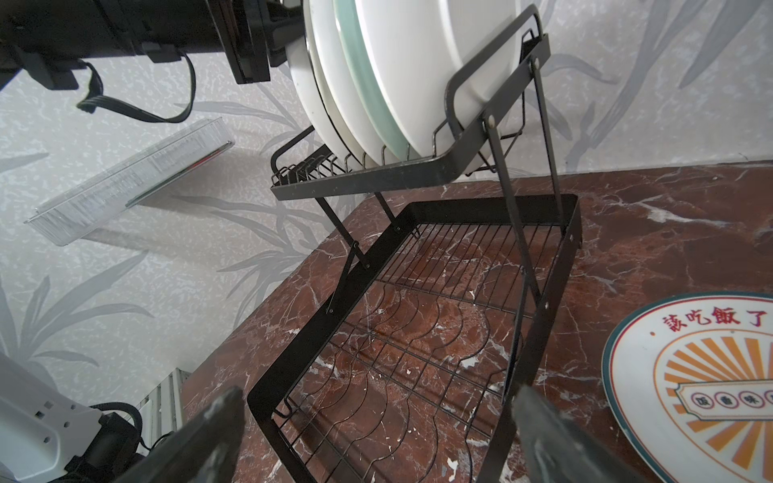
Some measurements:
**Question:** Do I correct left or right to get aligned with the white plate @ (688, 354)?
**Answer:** That's right.

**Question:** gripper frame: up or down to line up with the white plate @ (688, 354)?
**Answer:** Move the gripper down.

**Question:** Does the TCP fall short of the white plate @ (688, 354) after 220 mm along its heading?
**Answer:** nope

